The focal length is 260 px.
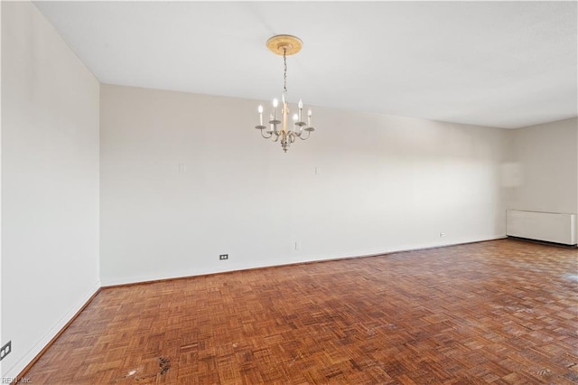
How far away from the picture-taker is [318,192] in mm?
4418

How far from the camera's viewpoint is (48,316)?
82.9 inches

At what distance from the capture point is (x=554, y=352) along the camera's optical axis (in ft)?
6.43

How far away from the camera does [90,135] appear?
9.91ft

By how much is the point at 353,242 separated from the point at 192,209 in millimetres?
2810

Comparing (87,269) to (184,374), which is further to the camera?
(87,269)

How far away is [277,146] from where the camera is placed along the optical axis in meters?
4.14

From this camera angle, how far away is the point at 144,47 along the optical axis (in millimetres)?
2482

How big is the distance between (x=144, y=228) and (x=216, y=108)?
195cm

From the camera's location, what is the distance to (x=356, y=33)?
2.25 meters

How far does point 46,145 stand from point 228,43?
1757mm

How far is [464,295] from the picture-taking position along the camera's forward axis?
3002mm

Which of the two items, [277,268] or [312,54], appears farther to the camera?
[277,268]

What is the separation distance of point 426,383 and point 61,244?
311 centimetres

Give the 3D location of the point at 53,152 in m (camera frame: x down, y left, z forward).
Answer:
(-0.34, 2.01, 2.20)

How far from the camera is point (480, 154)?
5863 millimetres

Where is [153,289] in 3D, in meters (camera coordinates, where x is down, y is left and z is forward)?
(1.23, 1.70, 3.26)

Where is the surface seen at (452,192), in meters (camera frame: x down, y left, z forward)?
(-0.01, -3.50, 5.54)

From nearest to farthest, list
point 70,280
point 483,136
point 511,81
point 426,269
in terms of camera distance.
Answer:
point 70,280
point 511,81
point 426,269
point 483,136

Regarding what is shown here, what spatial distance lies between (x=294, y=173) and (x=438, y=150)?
328cm

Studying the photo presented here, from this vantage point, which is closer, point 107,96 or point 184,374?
point 184,374

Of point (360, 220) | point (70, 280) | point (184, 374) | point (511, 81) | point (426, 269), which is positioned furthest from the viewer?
point (360, 220)

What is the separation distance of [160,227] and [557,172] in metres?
7.78
